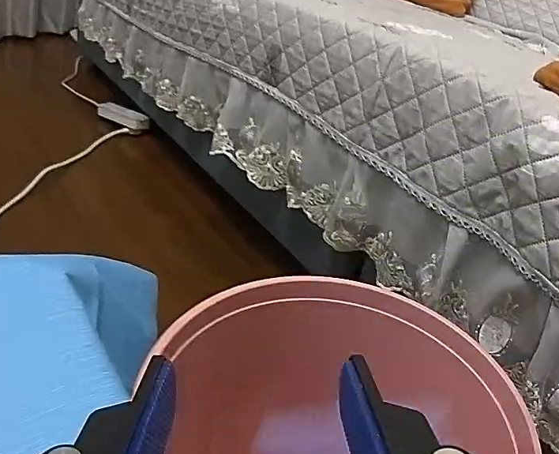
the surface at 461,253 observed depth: 48.1 centimetres
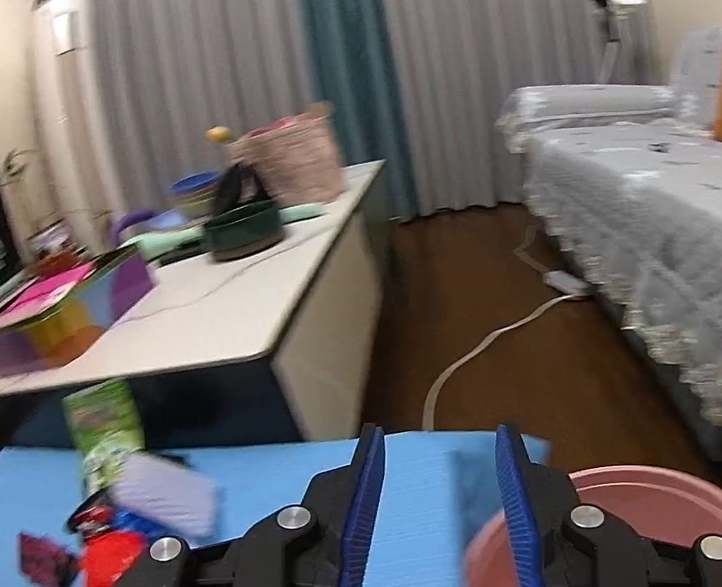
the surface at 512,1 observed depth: 167.3 centimetres
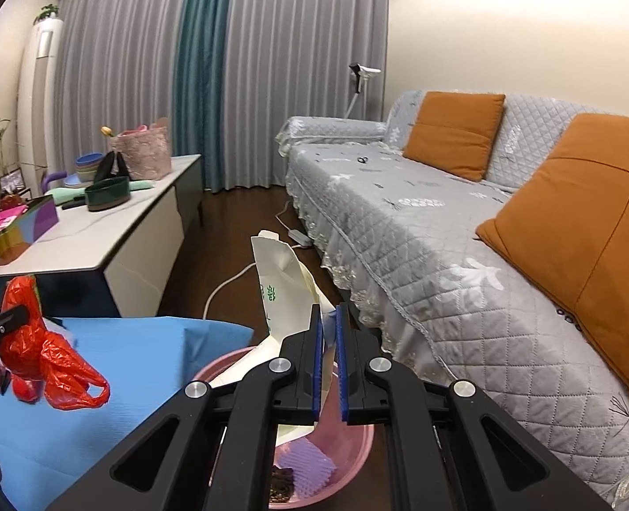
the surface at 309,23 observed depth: 158.5 centimetres
